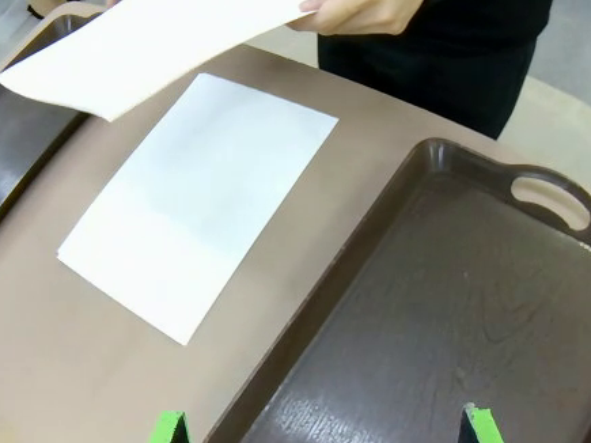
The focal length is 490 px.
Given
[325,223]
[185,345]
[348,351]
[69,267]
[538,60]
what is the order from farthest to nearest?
1. [538,60]
2. [69,267]
3. [325,223]
4. [185,345]
5. [348,351]

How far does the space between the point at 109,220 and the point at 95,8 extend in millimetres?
495

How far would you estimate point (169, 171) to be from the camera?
0.557 m

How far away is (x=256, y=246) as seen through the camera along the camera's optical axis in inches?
19.10

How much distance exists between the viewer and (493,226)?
0.440 m

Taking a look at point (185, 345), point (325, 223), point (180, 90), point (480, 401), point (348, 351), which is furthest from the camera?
point (180, 90)

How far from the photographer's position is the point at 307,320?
41.8cm

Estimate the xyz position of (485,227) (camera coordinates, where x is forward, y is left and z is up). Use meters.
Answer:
(0.440, -0.180, -0.003)

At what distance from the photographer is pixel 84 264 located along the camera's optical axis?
52.0cm

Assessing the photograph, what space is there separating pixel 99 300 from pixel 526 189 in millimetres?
455

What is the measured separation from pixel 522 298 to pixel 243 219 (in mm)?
284

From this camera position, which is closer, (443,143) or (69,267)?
(443,143)

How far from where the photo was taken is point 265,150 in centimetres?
54.4

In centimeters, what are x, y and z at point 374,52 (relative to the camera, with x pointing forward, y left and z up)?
(68.2, -11.2, 24.9)

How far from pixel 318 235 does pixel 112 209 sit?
250 mm

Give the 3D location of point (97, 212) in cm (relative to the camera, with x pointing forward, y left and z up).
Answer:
(55.2, 23.6, 1.4)

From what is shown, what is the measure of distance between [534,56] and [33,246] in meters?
1.875

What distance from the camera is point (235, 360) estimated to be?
0.432 m

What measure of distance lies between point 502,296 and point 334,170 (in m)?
0.214

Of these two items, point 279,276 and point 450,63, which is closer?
point 279,276

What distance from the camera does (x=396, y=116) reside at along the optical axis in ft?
1.749

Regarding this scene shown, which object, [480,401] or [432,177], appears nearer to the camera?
[480,401]

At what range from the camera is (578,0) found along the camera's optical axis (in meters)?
1.869
